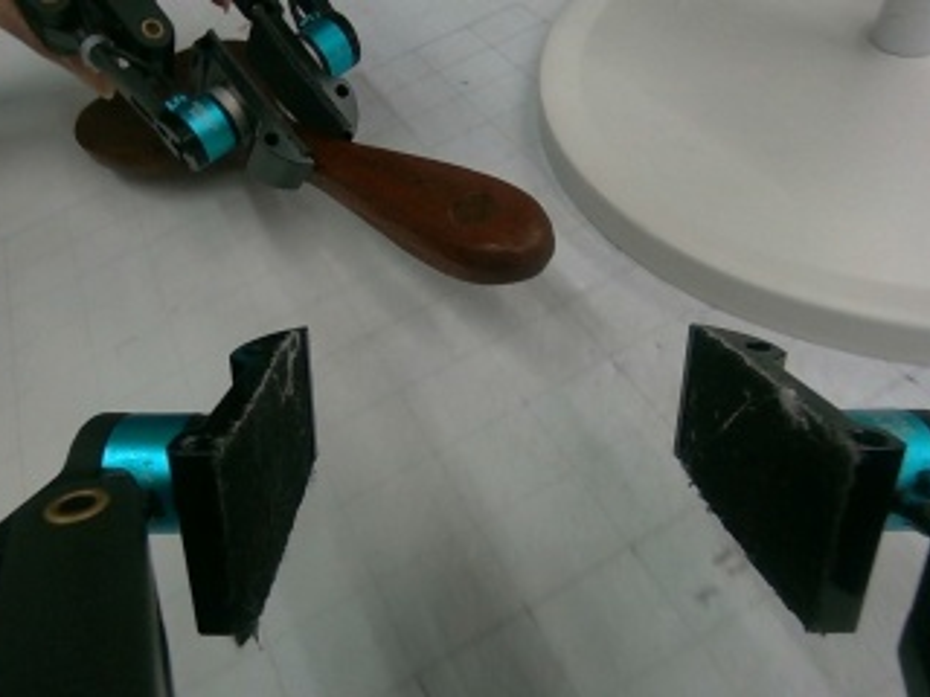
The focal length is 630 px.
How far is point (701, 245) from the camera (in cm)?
15.1
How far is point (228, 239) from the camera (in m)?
0.202
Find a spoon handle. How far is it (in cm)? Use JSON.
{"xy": [443, 213], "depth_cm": 12.8}
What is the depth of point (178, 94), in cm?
15.9
